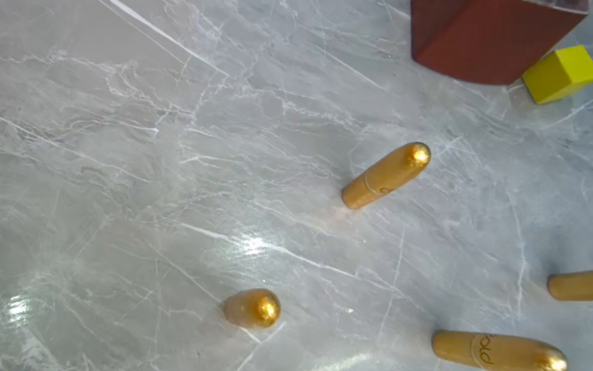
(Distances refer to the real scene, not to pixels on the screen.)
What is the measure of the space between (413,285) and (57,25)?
1.020 feet

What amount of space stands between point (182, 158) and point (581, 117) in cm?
34.6

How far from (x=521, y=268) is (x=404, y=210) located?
97 mm

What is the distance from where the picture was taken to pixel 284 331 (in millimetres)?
222

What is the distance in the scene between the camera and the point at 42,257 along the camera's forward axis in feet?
0.600

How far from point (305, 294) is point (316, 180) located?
0.077m

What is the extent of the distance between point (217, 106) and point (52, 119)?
0.115 metres

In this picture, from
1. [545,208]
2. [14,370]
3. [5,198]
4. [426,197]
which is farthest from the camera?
[545,208]

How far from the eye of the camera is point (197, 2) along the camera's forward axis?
278 millimetres

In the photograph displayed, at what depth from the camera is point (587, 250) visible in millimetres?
324

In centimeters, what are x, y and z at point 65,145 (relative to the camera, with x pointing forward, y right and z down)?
(20.8, -15.4, -2.6)

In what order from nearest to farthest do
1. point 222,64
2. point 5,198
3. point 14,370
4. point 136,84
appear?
point 14,370 < point 5,198 < point 136,84 < point 222,64

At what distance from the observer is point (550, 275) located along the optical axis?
30.5 cm

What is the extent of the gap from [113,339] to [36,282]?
0.057 metres

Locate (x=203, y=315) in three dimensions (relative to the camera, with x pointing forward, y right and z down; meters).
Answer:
(0.207, -0.059, 0.077)

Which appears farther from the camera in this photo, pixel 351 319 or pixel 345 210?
pixel 345 210

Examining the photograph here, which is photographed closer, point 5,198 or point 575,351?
point 5,198

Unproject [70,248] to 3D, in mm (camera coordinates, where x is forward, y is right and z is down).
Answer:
(190, -140, 36)

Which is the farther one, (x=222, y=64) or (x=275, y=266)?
(x=222, y=64)

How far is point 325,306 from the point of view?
23.7 centimetres

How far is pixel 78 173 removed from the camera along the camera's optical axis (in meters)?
0.206

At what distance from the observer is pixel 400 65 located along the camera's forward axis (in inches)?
12.72

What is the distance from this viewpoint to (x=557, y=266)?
0.310 metres
